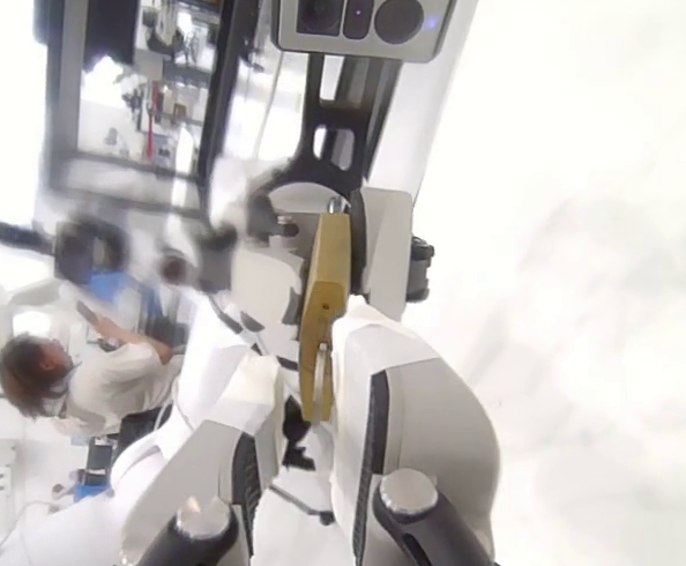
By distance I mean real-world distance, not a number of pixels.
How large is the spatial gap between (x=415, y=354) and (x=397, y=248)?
0.062 meters

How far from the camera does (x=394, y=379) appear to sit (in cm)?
9.6

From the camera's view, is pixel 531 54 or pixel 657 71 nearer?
pixel 657 71

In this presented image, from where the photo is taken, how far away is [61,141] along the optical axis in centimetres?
133.4

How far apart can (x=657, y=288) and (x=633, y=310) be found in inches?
0.78

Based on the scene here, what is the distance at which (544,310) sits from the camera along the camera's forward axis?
420 millimetres

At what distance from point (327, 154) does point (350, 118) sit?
0.019 m

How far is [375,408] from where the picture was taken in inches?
3.70

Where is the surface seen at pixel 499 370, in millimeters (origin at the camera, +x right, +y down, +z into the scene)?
(127, 71, 454)

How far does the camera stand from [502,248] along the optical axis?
0.484 metres

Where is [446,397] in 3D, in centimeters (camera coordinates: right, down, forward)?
(1.8, 2.0, 9.6)

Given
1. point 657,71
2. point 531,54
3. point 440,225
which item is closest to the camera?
point 657,71

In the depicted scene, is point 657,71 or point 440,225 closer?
point 657,71

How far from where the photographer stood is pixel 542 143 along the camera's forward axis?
0.460 metres

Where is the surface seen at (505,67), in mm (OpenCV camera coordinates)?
(141, -187, 525)

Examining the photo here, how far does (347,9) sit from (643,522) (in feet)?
0.990

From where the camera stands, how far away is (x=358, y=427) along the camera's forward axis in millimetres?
98

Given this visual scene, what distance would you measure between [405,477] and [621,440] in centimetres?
30.0

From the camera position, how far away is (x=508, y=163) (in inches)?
19.61

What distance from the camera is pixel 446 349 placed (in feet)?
1.761

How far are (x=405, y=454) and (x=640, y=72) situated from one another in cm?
37.5

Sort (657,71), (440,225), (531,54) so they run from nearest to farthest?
(657,71) < (531,54) < (440,225)
